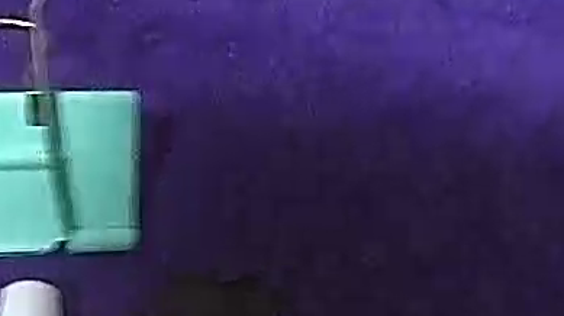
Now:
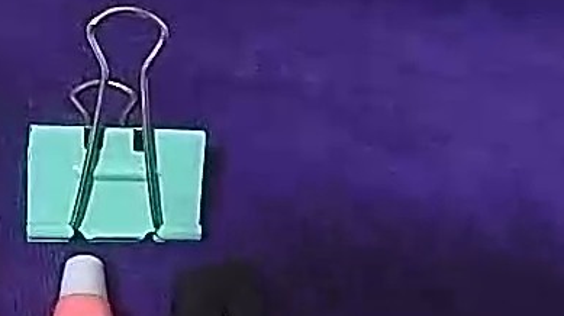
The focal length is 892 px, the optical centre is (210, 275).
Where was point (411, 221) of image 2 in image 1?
[435, 207]
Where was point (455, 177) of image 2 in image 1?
[494, 142]
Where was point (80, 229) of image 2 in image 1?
out of view
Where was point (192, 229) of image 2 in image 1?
[123, 234]
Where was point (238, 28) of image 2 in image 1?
out of view
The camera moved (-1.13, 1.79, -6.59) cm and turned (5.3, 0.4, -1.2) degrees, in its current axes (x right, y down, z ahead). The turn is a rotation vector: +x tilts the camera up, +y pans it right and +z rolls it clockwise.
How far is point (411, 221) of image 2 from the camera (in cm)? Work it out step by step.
Match in image 1: (435, 207)
Lens distortion: too large to triangulate
Depth ≈ 23.2 cm
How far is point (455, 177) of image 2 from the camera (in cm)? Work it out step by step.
Match in image 1: (494, 142)
Lens distortion: too large to triangulate
Depth ≈ 24.5 cm
